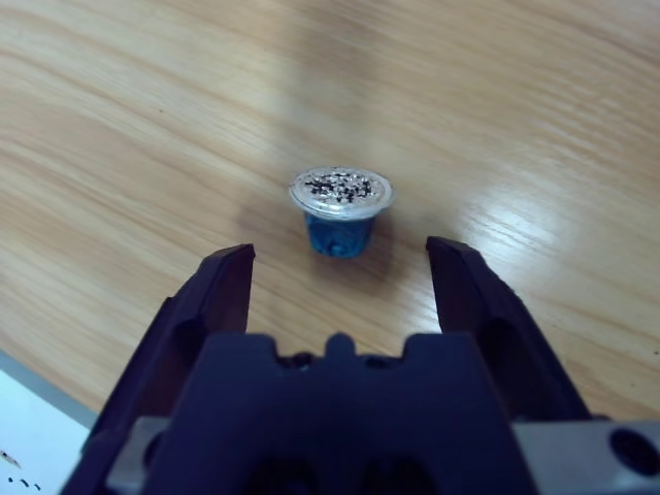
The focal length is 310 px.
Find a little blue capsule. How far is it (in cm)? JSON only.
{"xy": [340, 211], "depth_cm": 9.4}
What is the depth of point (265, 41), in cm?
11.3
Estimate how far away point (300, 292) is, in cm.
14.0
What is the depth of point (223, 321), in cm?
8.6
